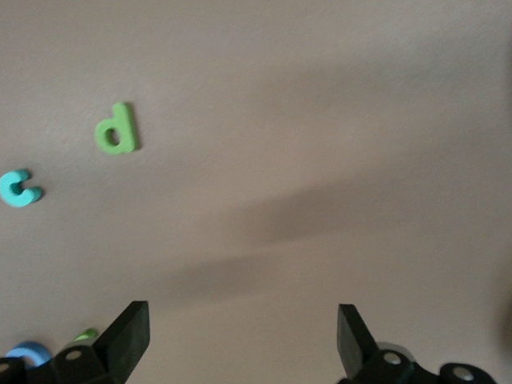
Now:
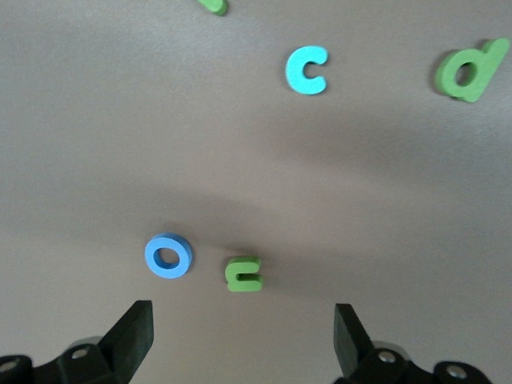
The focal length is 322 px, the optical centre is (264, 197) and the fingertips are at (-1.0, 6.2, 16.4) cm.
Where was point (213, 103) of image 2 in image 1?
out of view
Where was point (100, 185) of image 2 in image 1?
out of view
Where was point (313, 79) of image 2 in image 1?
[22, 193]
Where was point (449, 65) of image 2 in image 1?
[97, 137]
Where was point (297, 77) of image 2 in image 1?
[9, 196]
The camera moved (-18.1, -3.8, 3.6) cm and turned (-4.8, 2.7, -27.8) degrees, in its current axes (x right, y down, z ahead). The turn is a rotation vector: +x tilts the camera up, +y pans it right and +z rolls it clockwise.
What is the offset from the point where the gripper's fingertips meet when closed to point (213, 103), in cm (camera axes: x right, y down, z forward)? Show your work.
Same point in image 1: out of view, so can't triangulate
Estimated depth ≈ 19.0 cm
Right of the camera = (x - centre x) * depth / focal length = (213 - 264) * 19.0 / 322 = -3.0 cm
Down from the camera = (y - centre y) * depth / focal length = (103 - 197) * 19.0 / 322 = -5.5 cm
From the fingertips = (right, down, depth) - fingertips = (-3.0, -5.5, 19.0) - (-1.0, 6.2, 16.4) = (-2.0, -11.7, 2.6) cm
Would the fingertips close on that exact spot? no
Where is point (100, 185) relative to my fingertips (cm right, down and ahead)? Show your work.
Same point in image 1: out of view, so can't triangulate
Estimated depth ≈ 21.6 cm
Right of the camera = (x - centre x) * depth / focal length = (100 - 264) * 21.6 / 322 = -11.0 cm
Down from the camera = (y - centre y) * depth / focal length = (185 - 197) * 21.6 / 322 = -0.8 cm
From the fingertips = (right, down, depth) - fingertips = (-11.0, -0.8, 21.6) - (-1.0, 6.2, 16.4) = (-10.0, -7.0, 5.2) cm
Would the fingertips close on that exact spot? no
